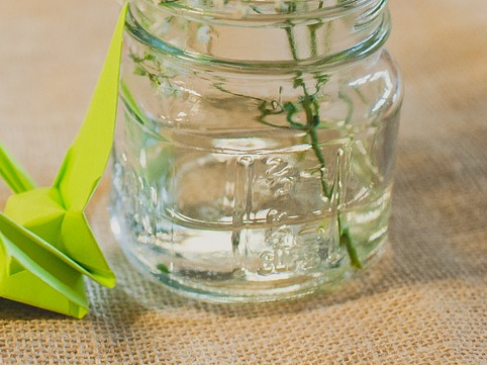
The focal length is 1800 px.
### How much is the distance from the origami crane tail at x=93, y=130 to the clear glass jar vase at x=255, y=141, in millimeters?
Approximately 48 mm.

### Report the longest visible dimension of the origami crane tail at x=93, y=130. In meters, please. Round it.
0.06 m end to end.

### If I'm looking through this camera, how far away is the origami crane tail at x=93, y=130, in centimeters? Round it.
Close to 51 cm.

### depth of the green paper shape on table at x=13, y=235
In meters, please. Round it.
About 0.50 m.

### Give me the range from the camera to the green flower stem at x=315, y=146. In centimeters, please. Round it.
49 cm or so.

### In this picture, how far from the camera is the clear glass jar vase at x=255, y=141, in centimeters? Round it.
I'd estimate 50 cm.

